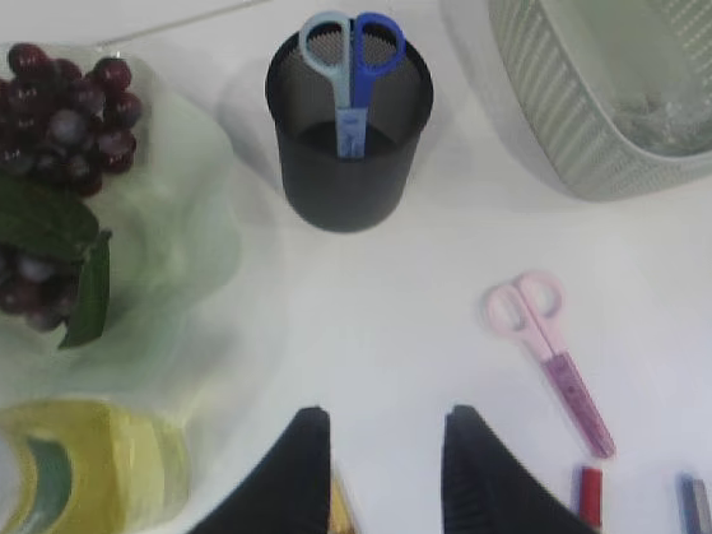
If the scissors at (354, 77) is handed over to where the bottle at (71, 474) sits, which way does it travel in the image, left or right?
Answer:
Left
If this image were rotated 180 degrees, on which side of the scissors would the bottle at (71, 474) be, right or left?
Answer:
Right
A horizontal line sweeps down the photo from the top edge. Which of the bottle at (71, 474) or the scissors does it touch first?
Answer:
The scissors
